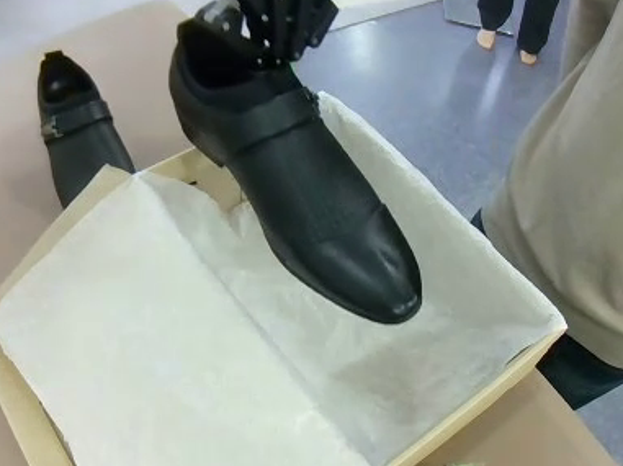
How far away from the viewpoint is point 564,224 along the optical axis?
0.512 m

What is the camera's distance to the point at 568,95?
0.495m

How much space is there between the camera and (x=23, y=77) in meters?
0.801

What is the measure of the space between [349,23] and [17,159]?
69.12 inches

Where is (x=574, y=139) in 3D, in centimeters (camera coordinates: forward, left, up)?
(47.6, -22.5, 8.4)

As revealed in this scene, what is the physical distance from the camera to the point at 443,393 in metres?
0.459

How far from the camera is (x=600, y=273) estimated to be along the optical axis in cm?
49.1

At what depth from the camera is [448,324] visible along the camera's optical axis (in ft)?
1.567

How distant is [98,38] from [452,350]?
2.288ft

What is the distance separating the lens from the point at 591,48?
0.471 meters

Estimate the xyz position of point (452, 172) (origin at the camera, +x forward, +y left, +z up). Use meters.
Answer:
(1.764, -0.423, 0.187)

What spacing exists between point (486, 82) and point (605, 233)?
165.7cm

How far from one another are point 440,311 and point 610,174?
183mm

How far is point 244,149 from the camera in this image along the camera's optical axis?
1.204 feet

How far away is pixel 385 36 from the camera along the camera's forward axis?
7.071 ft

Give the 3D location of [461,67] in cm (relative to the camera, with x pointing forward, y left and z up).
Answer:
(204.6, -53.8, 59.7)

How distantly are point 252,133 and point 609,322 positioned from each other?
374mm

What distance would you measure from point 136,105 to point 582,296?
0.569 metres
